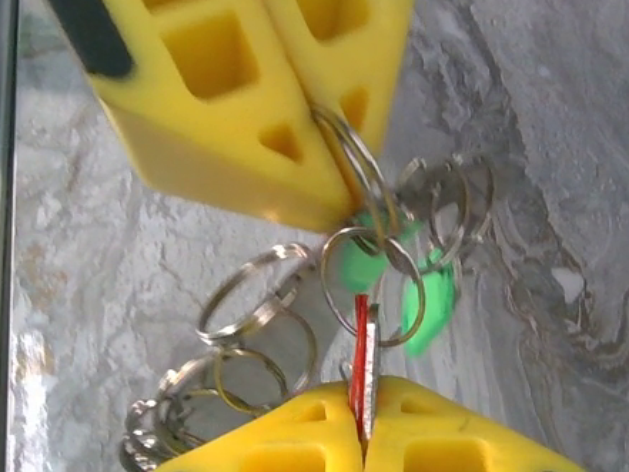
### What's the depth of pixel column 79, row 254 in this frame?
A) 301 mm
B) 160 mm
A)

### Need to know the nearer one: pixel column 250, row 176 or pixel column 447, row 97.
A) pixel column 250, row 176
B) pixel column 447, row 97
A)

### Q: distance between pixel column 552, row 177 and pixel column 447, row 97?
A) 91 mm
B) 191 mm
A)

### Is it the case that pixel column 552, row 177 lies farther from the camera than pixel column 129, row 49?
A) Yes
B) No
A)

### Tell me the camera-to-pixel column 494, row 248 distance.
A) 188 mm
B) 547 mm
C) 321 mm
C)

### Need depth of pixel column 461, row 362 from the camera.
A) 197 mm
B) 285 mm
B)

